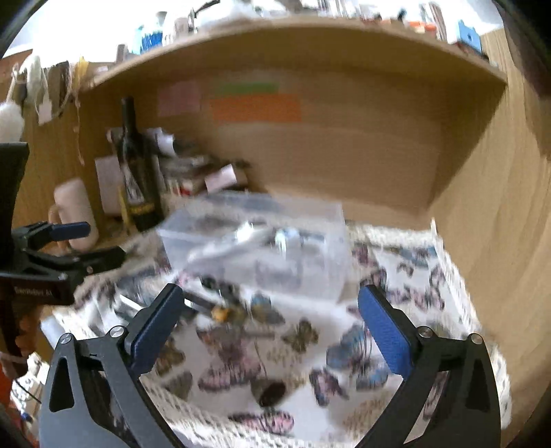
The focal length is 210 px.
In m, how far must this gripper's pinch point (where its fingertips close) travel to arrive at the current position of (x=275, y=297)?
0.148

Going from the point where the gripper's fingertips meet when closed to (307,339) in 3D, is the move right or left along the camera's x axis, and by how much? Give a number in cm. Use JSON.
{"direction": "right", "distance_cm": 4.0}

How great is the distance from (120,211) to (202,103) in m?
0.337

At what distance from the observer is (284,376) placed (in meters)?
0.174

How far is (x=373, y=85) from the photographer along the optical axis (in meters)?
0.314

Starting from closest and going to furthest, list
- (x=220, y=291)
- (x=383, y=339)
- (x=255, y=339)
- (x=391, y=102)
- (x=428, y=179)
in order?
(x=383, y=339), (x=255, y=339), (x=220, y=291), (x=391, y=102), (x=428, y=179)

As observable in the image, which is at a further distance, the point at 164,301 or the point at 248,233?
the point at 248,233

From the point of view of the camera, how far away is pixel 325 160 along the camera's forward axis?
42.3 cm

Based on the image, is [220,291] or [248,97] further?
[248,97]

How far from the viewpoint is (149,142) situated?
365 mm

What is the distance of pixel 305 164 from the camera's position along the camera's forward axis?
1.446ft

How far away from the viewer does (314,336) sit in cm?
21.7

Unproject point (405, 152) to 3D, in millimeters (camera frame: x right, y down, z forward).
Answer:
(281, -159, 358)

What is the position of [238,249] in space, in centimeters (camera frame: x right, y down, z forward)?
(-3.7, 2.4, 24.8)

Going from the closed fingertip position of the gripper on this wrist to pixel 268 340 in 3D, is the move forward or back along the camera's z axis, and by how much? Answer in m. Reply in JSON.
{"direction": "forward", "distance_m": 0.083}

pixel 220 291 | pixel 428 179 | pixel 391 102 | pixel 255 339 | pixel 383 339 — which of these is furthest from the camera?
pixel 428 179

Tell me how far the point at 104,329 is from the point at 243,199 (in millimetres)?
318

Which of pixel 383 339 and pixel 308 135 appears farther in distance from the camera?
pixel 308 135

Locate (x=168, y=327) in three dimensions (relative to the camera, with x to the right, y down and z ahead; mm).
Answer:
(-47, 45, 83)

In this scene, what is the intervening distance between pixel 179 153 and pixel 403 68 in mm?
478

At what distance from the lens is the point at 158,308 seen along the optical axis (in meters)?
0.078

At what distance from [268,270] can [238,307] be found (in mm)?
61

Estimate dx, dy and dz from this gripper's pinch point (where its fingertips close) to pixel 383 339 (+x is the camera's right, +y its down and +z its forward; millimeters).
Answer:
(48, 12, -54)

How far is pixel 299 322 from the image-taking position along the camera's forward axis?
9.24 inches

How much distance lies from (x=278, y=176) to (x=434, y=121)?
0.379m

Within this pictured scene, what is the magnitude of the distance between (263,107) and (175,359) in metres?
0.463

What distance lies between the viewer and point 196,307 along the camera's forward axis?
24.0cm
